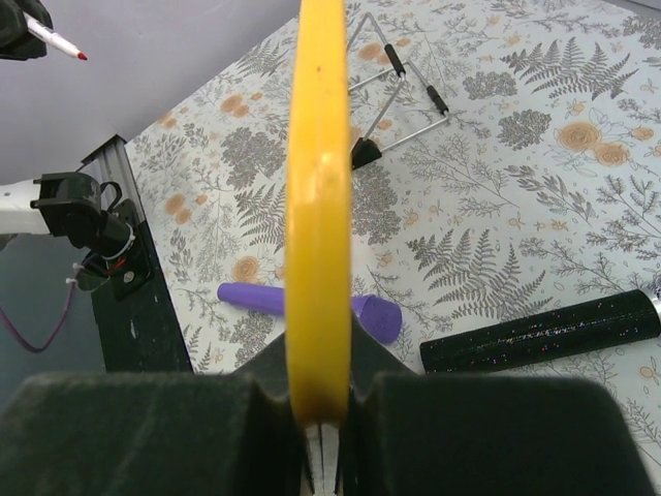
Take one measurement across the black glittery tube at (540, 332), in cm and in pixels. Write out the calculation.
Physical span ≈ 3.8 cm
Edge pixels: (537, 314), (547, 360)
Apparent span = √((547 − 537)² + (360 − 314)²) = 47 px
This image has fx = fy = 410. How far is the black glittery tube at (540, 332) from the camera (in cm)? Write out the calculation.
Depth = focal length × physical span / apparent span = 410 × 3.8 / 47 = 33.1 cm
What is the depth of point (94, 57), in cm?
72.6
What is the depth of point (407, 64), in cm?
61.0
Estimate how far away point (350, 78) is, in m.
0.644
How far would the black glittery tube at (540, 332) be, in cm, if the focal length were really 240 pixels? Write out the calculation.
Depth = focal length × physical span / apparent span = 240 × 3.8 / 47 = 19.4 cm
